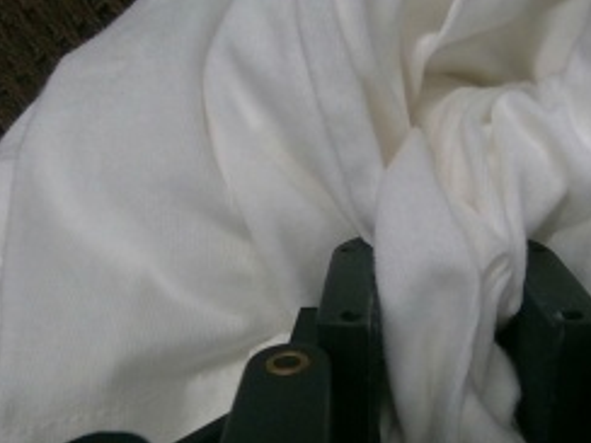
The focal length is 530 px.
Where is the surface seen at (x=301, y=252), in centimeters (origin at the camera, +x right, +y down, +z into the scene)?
(0.2, 0.6, 10.6)

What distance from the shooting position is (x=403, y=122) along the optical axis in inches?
4.10

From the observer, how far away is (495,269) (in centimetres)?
8.2

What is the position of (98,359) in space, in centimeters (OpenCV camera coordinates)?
(-3.9, 2.8, 11.1)

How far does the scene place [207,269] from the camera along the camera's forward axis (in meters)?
0.117

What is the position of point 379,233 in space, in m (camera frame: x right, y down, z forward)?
(0.014, 0.002, 0.088)

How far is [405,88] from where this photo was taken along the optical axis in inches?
4.33

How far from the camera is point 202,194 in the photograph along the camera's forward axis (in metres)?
0.118

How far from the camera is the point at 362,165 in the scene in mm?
97

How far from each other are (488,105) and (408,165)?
0.023 metres

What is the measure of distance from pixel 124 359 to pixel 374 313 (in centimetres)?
5.6

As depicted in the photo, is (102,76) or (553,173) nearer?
(553,173)

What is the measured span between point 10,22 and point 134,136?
0.558 ft

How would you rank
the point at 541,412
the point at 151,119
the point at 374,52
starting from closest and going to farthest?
the point at 541,412 → the point at 374,52 → the point at 151,119

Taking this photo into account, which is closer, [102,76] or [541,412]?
[541,412]

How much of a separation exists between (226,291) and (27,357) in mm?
40

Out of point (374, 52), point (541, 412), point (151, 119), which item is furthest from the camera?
point (151, 119)

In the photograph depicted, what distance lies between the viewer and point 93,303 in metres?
0.115

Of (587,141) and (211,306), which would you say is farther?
(211,306)

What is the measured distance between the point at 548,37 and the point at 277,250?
77 mm

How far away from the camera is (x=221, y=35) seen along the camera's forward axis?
0.115 metres

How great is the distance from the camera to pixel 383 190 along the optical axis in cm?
9.2
